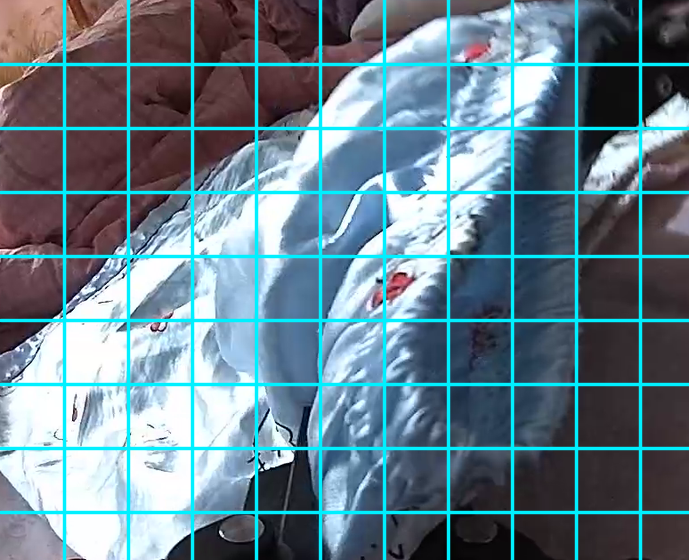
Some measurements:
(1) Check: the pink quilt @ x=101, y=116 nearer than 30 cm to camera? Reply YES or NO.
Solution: NO
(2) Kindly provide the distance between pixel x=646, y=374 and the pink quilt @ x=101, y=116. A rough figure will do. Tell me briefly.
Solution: roughly 49 cm
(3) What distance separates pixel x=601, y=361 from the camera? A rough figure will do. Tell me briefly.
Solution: Roughly 15 cm from the viewpoint.
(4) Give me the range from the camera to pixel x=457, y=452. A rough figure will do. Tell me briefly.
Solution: Approximately 7 cm.
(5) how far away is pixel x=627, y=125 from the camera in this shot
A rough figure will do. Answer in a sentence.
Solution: It's 11 cm away.
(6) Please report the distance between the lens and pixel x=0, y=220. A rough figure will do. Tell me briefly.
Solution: Maybe 45 cm.
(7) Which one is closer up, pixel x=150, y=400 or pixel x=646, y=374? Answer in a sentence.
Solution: Pixel x=646, y=374 is nearer the lens.
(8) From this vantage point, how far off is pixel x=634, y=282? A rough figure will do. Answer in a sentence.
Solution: I'd say 17 cm.
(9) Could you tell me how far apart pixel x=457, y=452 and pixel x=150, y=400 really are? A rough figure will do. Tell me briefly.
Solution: Somewhere around 17 cm.
